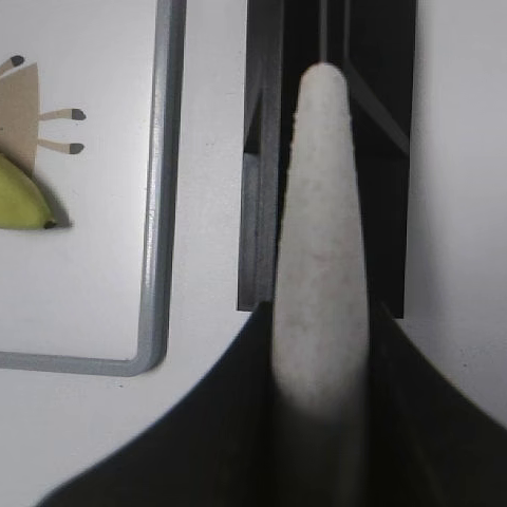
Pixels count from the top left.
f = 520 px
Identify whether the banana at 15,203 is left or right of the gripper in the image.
Looks like left.
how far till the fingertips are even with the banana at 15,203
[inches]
About 4.5 in.
